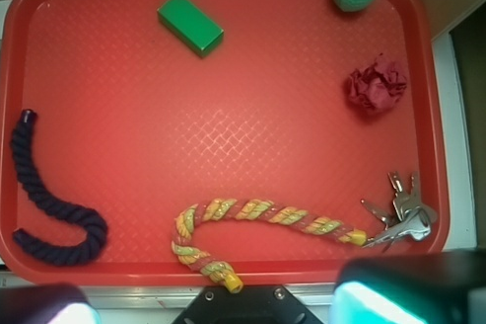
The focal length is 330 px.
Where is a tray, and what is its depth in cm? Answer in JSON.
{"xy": [214, 127], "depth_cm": 30.1}
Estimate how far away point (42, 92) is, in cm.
30.1
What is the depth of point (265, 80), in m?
0.31
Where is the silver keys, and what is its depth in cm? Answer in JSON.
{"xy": [399, 215], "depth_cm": 29.1}
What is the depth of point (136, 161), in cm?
29.7
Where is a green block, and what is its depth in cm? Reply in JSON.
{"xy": [190, 24], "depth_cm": 30.0}
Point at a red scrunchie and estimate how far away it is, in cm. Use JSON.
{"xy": [375, 86], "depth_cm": 28.5}
